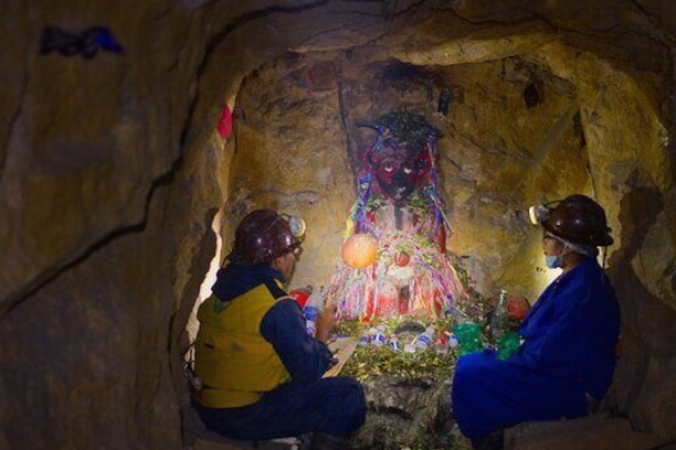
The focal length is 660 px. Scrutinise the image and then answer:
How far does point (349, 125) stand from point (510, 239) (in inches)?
93.6

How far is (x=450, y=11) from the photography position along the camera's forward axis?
3910mm

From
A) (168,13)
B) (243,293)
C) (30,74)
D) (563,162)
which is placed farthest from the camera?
(563,162)

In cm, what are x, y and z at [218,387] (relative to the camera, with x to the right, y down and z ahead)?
(-75, 102, 420)

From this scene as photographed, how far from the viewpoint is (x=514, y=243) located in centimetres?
788

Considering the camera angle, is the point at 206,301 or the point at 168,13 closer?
the point at 168,13

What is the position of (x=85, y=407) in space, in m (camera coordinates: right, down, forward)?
(-1.20, 0.87, 3.21)

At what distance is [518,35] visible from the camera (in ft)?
15.0

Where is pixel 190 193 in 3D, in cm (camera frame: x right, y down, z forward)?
(-83, -18, 378)

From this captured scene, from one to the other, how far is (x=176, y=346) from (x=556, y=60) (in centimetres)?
369

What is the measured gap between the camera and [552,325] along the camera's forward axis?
14.5ft

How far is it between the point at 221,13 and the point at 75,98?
0.99 meters

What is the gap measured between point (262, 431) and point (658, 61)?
10.8ft

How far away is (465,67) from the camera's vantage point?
25.1 ft

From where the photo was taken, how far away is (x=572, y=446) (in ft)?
13.2

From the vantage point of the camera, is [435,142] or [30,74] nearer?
[30,74]

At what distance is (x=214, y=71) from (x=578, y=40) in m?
2.21

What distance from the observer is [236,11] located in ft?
11.3

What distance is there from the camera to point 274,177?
7.95 meters

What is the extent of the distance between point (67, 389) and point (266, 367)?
132 cm

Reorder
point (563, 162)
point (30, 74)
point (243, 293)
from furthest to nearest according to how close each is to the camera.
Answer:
point (563, 162) > point (243, 293) > point (30, 74)

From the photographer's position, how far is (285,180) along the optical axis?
315 inches

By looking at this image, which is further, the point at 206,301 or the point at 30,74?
the point at 206,301
